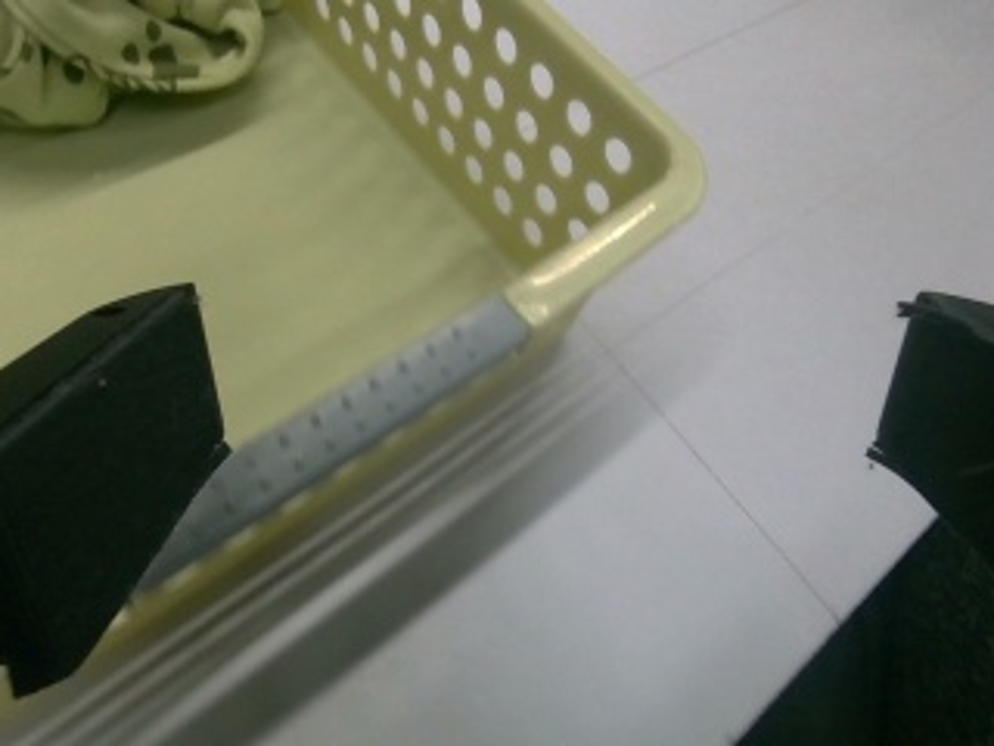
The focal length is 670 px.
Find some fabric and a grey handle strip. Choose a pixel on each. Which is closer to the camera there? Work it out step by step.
Fabric: pixel (10, 63), depth ≈ 18.4 cm
Grey handle strip: pixel (312, 442), depth ≈ 10.9 cm
Comparison: 10.9 < 18.4
Closer to the camera: grey handle strip
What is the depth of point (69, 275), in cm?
20.2
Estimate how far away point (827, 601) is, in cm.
19.8
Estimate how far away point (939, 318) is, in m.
0.079
